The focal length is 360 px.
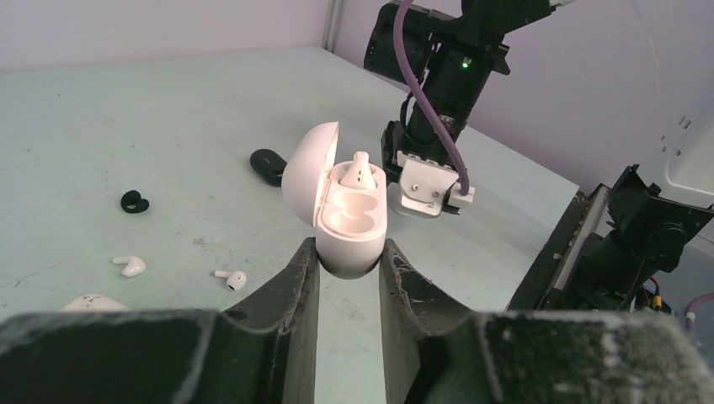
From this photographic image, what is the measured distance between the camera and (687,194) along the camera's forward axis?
0.343 metres

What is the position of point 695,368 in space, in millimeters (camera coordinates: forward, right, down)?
(32, 30, 15)

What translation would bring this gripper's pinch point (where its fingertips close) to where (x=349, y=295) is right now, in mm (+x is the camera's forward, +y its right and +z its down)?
(208, -8, 73)

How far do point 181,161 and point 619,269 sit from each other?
539 millimetres

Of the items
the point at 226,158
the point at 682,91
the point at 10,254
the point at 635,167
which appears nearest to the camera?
the point at 10,254

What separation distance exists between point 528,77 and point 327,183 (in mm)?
714

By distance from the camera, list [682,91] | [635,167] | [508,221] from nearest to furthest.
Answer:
[635,167]
[508,221]
[682,91]

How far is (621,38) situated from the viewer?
60.0cm

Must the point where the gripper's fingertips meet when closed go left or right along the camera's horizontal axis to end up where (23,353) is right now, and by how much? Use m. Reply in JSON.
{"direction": "left", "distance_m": 0.027}

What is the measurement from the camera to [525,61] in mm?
701

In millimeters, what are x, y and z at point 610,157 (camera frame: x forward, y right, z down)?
(673, 472, -85)

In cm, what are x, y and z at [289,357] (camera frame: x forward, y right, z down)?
(6.6, -1.3, 2.8)

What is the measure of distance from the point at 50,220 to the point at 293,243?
0.230 meters

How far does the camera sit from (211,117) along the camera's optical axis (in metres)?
0.552

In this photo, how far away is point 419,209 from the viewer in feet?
1.074

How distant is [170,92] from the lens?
0.582 metres

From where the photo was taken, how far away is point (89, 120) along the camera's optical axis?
474 millimetres

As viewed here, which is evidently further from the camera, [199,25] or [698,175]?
[199,25]

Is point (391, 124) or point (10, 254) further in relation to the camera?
point (391, 124)

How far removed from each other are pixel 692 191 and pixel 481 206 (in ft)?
0.797

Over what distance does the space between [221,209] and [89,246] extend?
125 millimetres

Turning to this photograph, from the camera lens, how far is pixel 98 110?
1.630 ft

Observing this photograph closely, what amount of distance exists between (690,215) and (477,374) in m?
0.437

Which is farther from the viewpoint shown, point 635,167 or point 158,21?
point 158,21

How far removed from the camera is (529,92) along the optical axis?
2.353 ft

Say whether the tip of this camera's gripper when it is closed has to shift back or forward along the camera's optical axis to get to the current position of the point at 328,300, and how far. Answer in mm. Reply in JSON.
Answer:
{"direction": "forward", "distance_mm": 198}

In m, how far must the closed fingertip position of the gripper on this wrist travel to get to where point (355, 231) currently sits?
0.028
